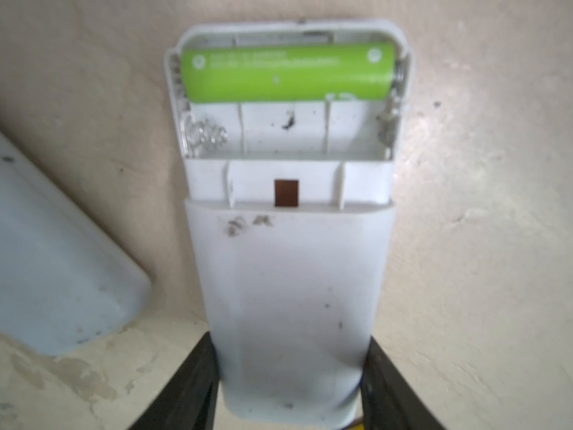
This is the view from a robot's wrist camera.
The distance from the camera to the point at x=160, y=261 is 9.3 centimetres.
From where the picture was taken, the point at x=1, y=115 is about 6.9 centimetres away.
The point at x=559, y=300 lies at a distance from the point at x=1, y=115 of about 20.3 centimetres.
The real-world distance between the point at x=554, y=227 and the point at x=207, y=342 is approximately 12.4 centimetres.
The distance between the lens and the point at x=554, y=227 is 8.2 centimetres.
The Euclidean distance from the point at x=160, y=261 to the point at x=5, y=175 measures 4.8 centimetres.
